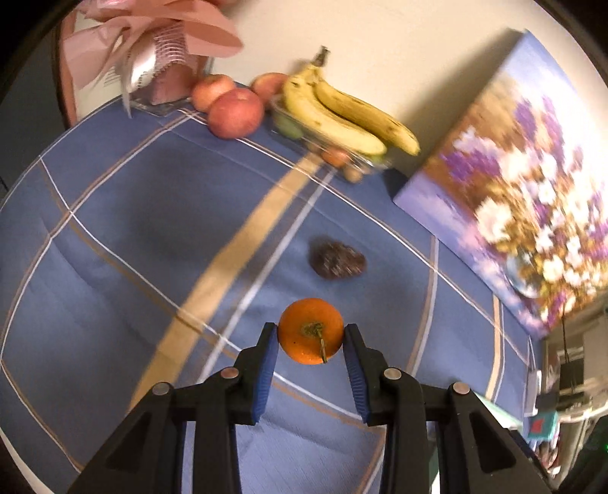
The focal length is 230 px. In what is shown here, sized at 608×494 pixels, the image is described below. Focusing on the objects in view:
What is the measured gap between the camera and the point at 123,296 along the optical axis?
0.517 feet

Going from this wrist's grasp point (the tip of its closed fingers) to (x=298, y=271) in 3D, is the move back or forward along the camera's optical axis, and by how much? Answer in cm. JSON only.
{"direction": "forward", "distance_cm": 9.7}

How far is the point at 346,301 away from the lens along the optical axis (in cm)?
23.4

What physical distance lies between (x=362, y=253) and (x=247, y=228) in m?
0.131

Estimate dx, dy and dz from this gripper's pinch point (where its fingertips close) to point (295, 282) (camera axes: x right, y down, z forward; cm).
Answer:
(-1.1, -2.0, 9.2)

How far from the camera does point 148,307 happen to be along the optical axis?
0.540 ft

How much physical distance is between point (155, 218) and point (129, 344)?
12.3 cm

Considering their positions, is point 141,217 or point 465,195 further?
point 465,195

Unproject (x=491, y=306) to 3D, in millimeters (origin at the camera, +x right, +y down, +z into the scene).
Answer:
(350, 75, 336)

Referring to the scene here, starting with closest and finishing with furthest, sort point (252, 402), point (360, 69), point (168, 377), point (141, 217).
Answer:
point (252, 402) → point (168, 377) → point (141, 217) → point (360, 69)

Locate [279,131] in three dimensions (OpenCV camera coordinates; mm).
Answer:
(-39, -195, 295)

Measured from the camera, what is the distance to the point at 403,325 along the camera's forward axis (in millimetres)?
246

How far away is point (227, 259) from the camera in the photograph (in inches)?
8.16

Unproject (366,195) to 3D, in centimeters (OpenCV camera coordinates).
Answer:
(8.4, -10.1, 31.2)

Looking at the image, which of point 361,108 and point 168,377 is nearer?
point 168,377

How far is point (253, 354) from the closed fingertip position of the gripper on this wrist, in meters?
0.049

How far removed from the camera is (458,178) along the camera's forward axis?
0.863 ft

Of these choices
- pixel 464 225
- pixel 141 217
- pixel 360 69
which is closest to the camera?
pixel 141 217

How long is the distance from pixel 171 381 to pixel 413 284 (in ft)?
0.934

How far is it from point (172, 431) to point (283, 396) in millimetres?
144

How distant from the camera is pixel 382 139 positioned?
276 millimetres

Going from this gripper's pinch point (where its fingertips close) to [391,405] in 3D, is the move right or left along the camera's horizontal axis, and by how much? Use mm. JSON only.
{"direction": "right", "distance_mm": 27}

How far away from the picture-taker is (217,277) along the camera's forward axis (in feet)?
0.648

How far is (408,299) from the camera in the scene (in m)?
0.263

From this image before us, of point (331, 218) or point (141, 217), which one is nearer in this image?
point (141, 217)

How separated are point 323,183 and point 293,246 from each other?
0.355 feet

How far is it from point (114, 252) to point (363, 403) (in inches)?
9.20
